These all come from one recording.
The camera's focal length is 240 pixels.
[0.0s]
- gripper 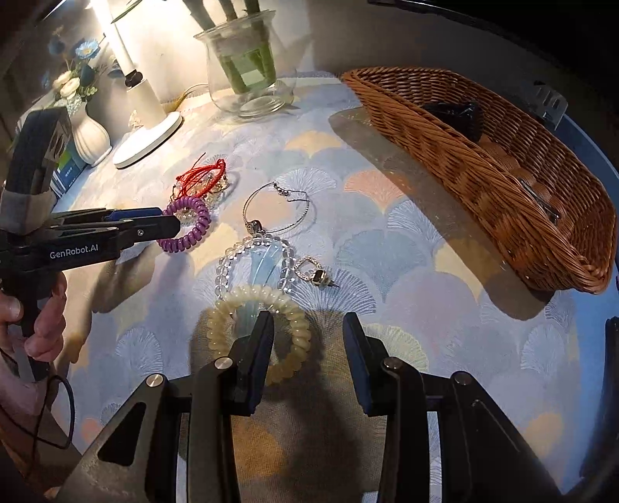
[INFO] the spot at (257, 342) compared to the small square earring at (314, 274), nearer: The spot at (257, 342)
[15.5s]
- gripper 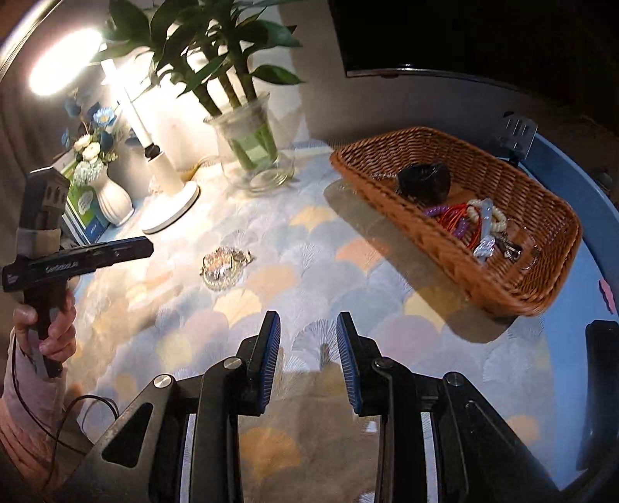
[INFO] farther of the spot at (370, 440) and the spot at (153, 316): The spot at (153, 316)
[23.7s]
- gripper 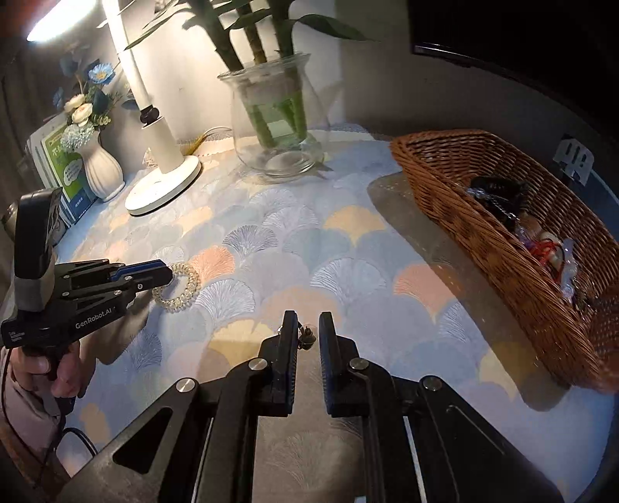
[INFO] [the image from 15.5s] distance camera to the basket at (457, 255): 147 millimeters
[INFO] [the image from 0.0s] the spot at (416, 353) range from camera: 116 millimeters
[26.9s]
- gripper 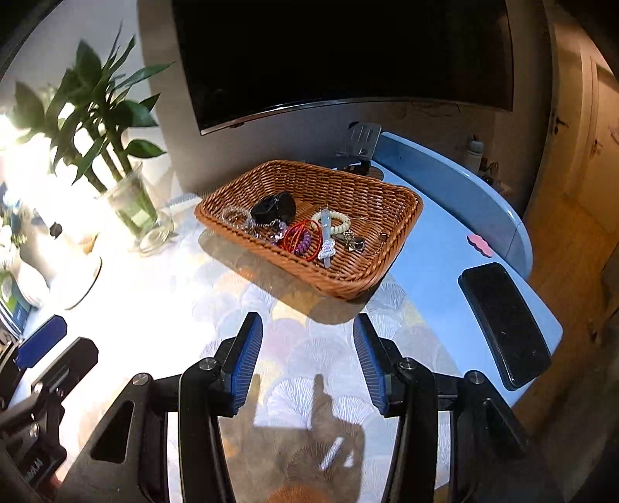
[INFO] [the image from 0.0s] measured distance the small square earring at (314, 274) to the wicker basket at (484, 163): 125 millimeters
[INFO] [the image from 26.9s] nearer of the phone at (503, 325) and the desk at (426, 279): The phone
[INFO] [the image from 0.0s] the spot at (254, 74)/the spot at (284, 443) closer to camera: The spot at (284, 443)
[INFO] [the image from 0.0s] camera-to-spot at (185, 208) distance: 200 millimeters
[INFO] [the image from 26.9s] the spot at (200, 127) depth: 323 millimeters
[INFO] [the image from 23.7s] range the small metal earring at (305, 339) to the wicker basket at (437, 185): 145 millimeters
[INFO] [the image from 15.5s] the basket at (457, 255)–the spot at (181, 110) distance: 577 millimeters
